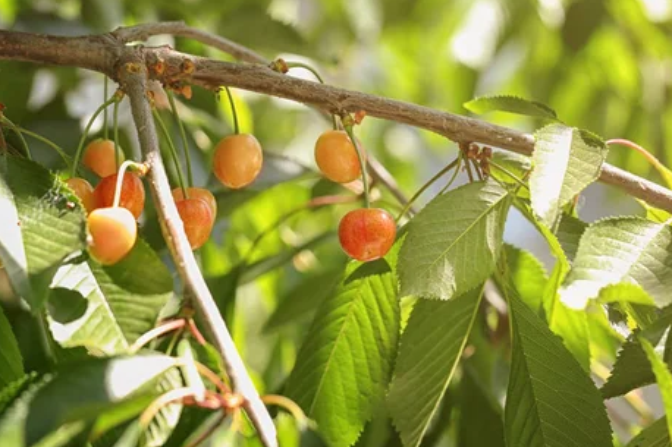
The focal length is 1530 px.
From the look of it, the dark green leaf @ [429, 364] is 546 mm from the camera.
In real life, the cherry stem @ [184, 139] is about 39 mm long.
To grasp the red cherry @ [367, 233], the gripper must open about 20 mm.
